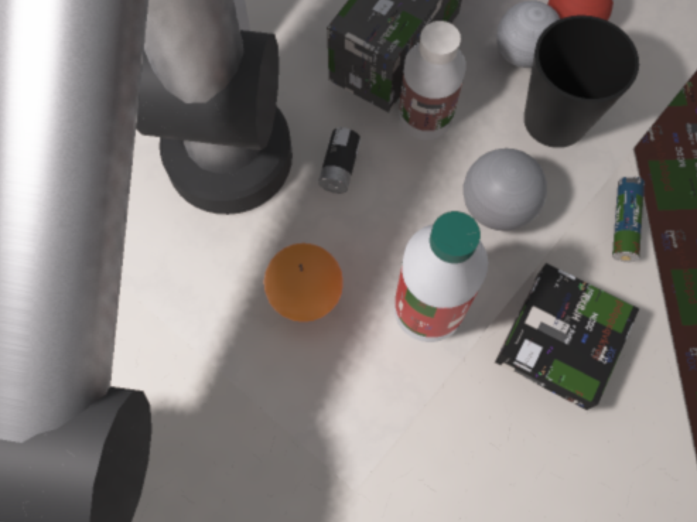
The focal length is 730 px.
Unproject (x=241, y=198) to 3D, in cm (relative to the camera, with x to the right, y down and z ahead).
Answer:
(-8.7, -5.1, 59.5)

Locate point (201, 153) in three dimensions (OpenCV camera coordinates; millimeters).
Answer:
(-115, -84, 571)

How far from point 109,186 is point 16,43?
0.221 feet

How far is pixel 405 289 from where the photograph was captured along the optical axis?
1.677 ft

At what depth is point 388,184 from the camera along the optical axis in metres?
0.633

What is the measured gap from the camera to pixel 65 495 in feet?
1.066

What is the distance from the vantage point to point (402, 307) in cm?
54.6

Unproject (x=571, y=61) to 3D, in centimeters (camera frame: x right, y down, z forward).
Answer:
(19.0, -16.9, 62.6)

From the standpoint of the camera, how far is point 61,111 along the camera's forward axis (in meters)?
0.300

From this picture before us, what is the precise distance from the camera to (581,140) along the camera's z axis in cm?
64.9

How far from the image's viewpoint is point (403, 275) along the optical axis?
0.501 meters

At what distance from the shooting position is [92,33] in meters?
0.297

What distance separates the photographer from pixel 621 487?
0.546 meters
